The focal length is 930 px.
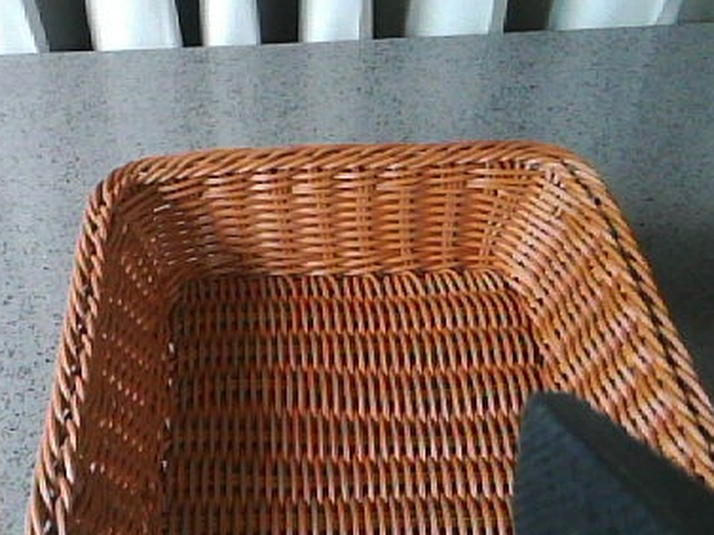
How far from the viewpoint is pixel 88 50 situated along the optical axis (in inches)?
26.71

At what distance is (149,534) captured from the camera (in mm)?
363

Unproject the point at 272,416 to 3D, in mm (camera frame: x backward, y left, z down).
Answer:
(-413, 37, 66)

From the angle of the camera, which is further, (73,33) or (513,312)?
(73,33)

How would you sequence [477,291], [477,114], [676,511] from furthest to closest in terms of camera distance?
[477,114] > [477,291] > [676,511]

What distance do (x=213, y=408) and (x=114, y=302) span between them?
0.065 meters

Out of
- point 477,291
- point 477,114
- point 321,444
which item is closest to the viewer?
point 321,444

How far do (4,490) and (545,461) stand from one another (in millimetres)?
340

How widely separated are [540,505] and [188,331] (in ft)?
1.156

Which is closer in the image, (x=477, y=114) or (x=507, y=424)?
(x=507, y=424)

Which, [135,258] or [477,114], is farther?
[477,114]

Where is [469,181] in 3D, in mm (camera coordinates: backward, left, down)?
(-466, -56, -43)

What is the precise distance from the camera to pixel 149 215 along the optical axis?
448 mm

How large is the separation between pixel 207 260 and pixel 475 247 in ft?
0.448

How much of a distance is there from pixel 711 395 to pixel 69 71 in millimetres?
446

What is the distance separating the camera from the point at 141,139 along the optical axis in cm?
57.5

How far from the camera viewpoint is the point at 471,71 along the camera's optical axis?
2.111ft

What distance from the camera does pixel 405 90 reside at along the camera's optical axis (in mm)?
624

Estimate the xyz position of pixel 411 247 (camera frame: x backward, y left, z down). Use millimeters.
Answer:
(-475, -27, -10)

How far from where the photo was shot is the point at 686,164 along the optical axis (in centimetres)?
57.6

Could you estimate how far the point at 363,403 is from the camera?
420 millimetres

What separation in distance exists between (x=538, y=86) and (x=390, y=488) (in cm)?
34.0

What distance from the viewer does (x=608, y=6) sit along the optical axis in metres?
0.681
